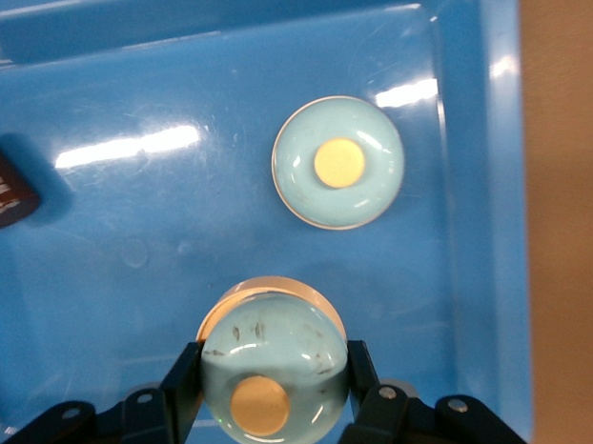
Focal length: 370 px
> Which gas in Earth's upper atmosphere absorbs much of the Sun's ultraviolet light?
Ozone absorbs much of the Sun's ultraviolet light.
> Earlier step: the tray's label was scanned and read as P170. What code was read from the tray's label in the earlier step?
The code read from the label was P170.
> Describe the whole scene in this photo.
A black gripper is at a rounded pale blue object with an orange-yellow centre, over a shiny blue tray. A second round pale blue object with a yellow centre sits in the tray, and part of a dark brown object shows at the left edge. A plain brown surface is visible on the right.
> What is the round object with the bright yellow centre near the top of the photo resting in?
It is resting in a blue tray.
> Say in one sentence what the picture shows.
The picture shows a gripper's black jaws around one of two round pale blue objects in a blue tray.
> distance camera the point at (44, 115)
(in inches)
about 7.9 inches
